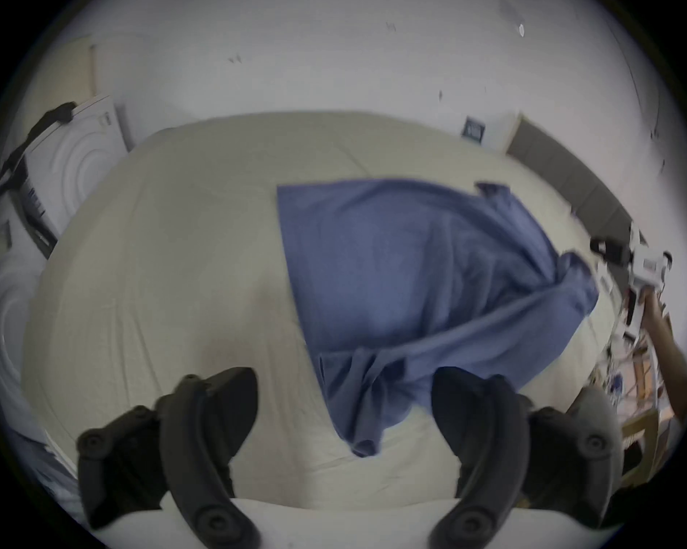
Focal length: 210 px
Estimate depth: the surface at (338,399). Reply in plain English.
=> The surface at (338,399) has a depth from the camera of 14.3 centimetres.
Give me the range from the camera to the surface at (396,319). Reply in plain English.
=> The estimated depth of the surface at (396,319) from the camera is 19.4 centimetres.
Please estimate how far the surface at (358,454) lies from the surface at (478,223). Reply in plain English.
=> The distance separating the surface at (358,454) and the surface at (478,223) is roughly 37.0 centimetres.
